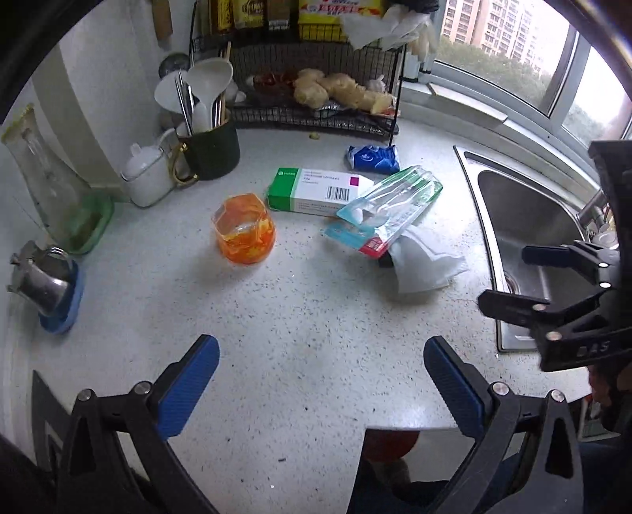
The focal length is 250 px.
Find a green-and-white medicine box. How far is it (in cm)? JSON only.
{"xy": [316, 192], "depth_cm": 28.1}
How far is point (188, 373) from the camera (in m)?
0.075
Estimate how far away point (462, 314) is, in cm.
23.6
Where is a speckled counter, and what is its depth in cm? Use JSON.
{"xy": [296, 336], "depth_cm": 22.5}
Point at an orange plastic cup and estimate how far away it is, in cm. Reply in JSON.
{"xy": [245, 229], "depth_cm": 22.0}
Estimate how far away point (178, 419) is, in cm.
6.1
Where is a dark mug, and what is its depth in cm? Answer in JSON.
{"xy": [211, 148], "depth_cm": 28.5}
